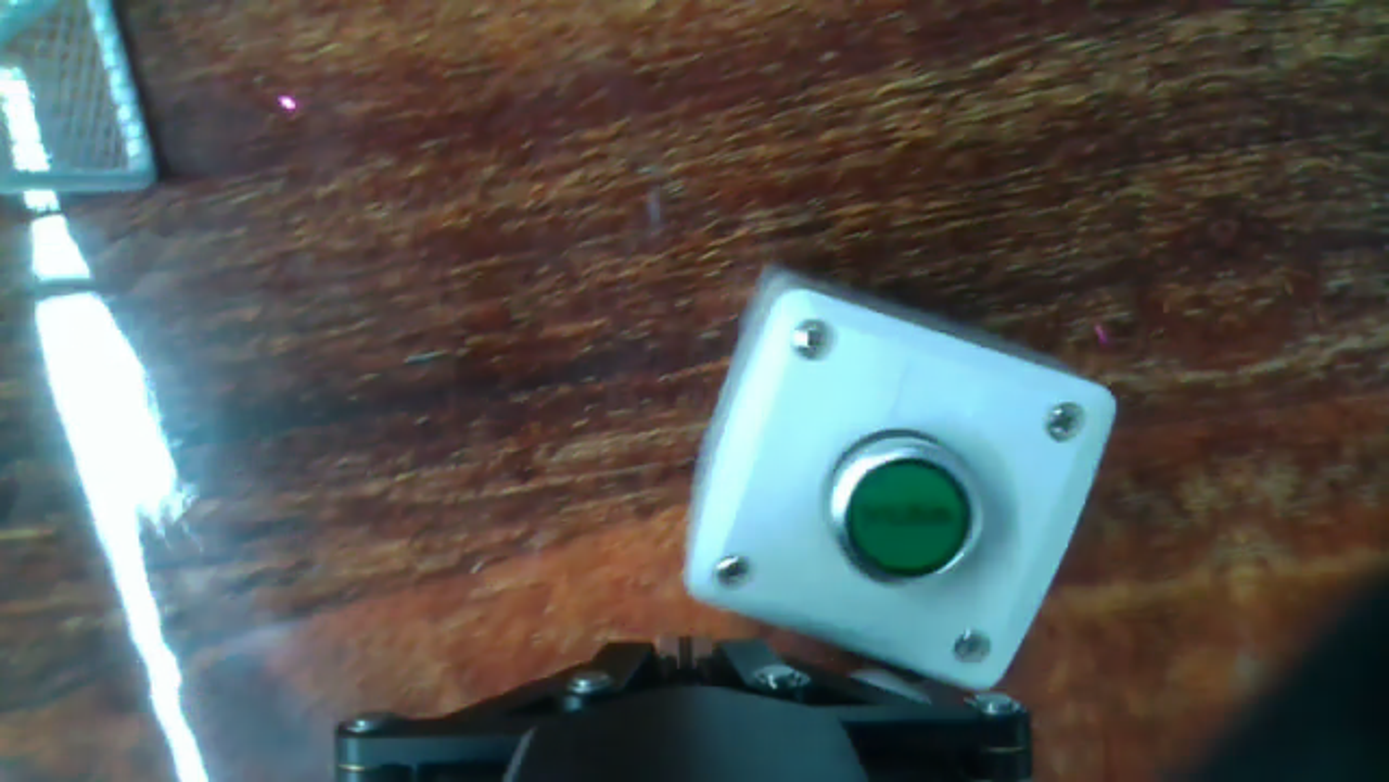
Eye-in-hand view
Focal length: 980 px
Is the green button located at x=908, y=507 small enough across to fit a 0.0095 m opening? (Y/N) N
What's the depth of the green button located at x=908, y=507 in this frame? 18.6 cm
